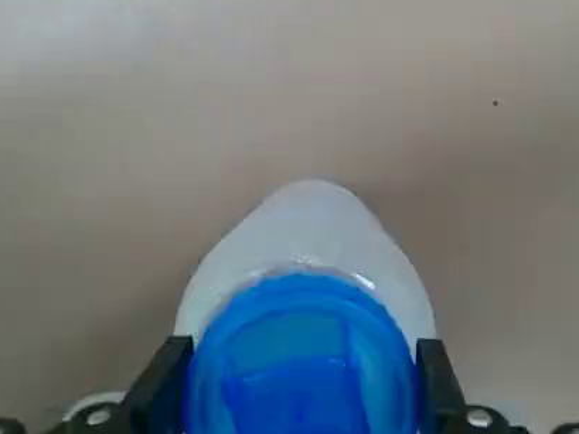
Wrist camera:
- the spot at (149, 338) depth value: 416 millimetres.
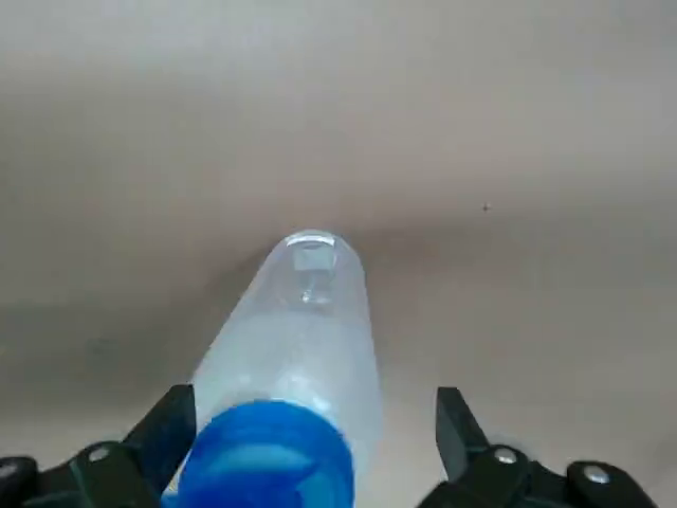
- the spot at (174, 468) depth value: 122 millimetres.
